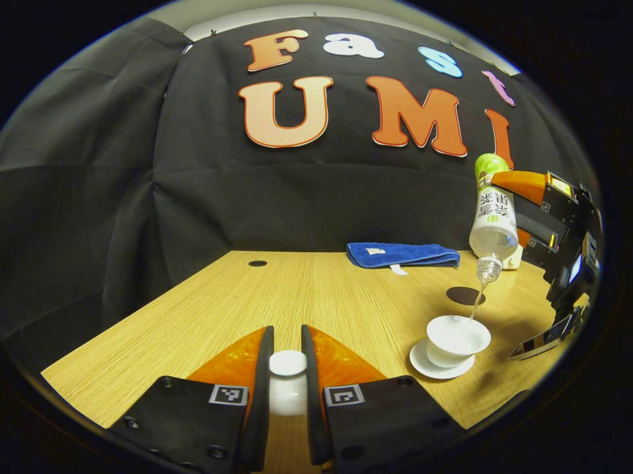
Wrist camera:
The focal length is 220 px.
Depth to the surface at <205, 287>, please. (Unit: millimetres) 415 mm
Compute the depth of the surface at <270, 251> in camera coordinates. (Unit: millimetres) 746 mm
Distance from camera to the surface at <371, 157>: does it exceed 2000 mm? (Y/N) N
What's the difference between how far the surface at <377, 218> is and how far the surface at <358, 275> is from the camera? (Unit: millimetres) 138 mm
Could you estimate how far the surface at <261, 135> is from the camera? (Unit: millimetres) 604 mm
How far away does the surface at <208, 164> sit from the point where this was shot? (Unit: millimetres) 603 mm
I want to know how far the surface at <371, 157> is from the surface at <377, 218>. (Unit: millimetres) 232 mm
